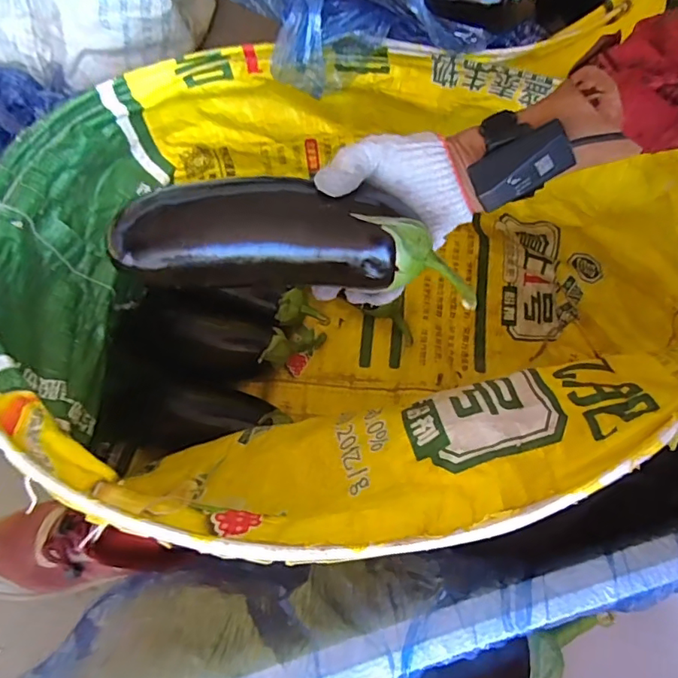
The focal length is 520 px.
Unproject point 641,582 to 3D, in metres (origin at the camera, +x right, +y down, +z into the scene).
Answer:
(0.179, 0.143, 0.285)

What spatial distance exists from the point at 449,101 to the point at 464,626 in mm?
499

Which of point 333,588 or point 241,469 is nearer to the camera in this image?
point 333,588

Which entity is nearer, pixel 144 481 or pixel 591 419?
pixel 591 419

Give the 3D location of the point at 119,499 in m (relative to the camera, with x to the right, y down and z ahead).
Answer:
(-0.132, 0.099, 0.357)

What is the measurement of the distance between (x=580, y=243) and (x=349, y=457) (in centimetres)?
37.8

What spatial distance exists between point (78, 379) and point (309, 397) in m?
0.252

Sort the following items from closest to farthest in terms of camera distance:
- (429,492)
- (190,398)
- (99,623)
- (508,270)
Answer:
(429,492)
(99,623)
(190,398)
(508,270)

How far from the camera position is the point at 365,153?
14.52 inches

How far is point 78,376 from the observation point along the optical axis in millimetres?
535

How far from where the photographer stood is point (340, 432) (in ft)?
1.362

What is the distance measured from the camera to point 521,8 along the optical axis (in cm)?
46.5

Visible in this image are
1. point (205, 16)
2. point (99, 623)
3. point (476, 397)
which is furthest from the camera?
point (205, 16)

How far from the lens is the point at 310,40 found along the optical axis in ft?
1.714

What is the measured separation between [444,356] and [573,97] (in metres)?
0.385

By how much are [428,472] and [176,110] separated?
1.591 feet

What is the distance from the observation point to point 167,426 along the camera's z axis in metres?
0.625

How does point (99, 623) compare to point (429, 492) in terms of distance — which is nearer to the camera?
point (429, 492)

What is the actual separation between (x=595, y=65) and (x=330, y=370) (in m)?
0.469

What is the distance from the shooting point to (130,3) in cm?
78.2

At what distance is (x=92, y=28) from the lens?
2.606 ft

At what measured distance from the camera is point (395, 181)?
38.0 cm

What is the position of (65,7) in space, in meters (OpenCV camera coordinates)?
(-0.379, -0.473, 0.783)
